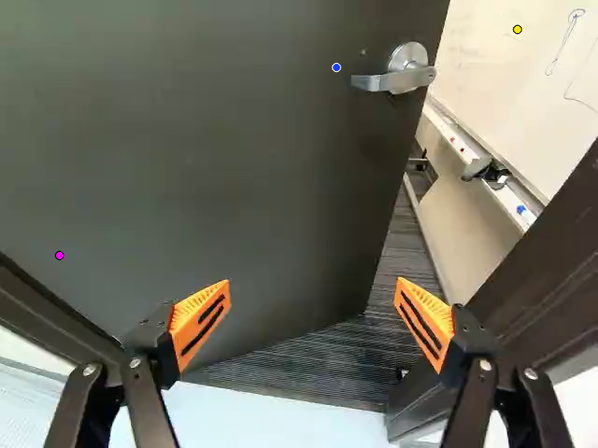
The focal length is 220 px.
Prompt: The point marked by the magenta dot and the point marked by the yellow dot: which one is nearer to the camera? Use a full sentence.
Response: Measured from the camera, the closer of the point marked by the magenta dot and the point marked by the yellow dot is the point marked by the magenta dot.

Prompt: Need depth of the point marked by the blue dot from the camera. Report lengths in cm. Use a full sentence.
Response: The point marked by the blue dot appears at a camera distance of 38.0 centimetres.

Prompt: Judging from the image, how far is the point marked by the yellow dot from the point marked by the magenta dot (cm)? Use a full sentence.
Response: Going straight from the point marked by the yellow dot to the point marked by the magenta dot covers 137.9 centimetres.

